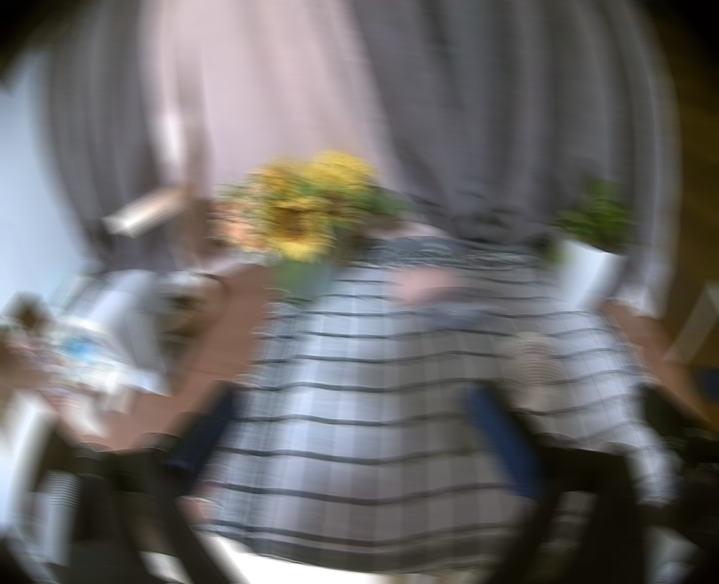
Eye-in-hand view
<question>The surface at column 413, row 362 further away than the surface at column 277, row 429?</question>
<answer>yes</answer>
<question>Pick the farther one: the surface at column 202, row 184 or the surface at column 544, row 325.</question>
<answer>That would be the surface at column 202, row 184.</answer>
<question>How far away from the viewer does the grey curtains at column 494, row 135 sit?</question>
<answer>Somewhere near 17in.</answer>
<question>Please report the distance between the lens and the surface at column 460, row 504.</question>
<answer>The depth is 9in.</answer>
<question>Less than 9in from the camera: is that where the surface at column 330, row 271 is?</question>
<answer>no</answer>
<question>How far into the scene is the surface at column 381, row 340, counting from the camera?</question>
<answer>About 18in from the camera.</answer>
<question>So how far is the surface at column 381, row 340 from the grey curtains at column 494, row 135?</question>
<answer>It's about 18in.</answer>
